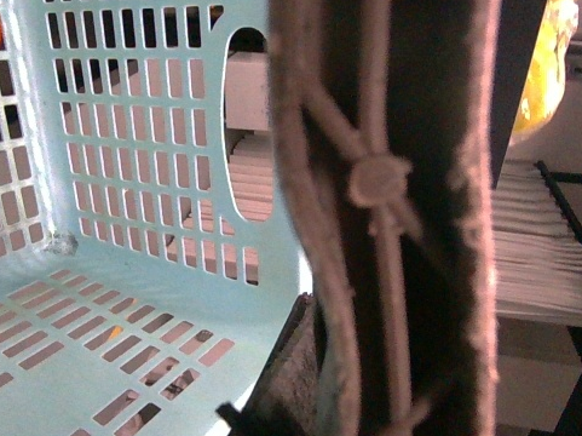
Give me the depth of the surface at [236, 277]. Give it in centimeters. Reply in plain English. The distance from the camera to the surface at [236, 277] is 30.0cm.
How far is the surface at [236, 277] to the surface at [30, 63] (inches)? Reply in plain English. The estimated distance from the surface at [30, 63] to the surface at [236, 277] is 7.5in.
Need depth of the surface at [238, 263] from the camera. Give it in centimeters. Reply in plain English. The surface at [238, 263] appears at a camera distance of 31.3cm.
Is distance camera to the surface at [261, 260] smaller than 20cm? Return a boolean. false
